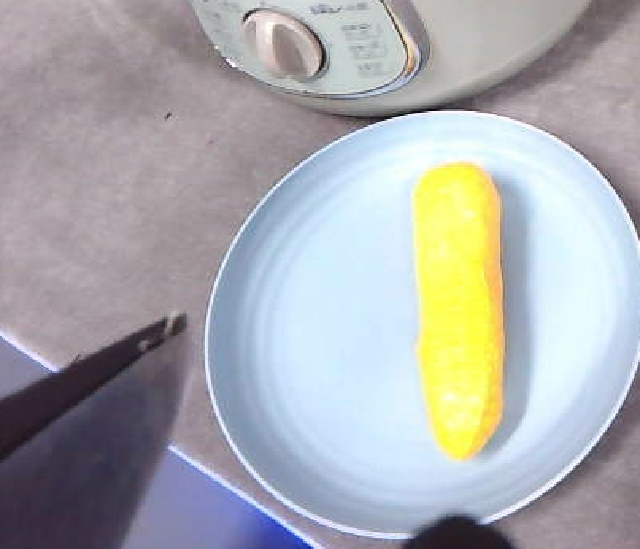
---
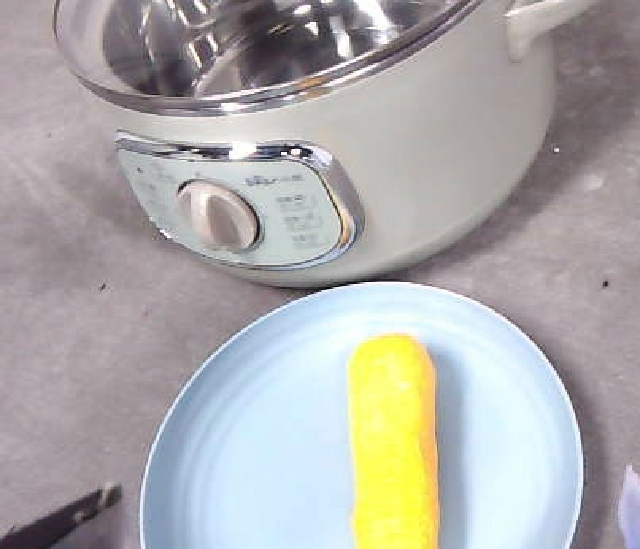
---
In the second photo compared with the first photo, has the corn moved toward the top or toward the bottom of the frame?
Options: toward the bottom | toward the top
toward the bottom
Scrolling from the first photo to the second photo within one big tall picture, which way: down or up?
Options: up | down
up
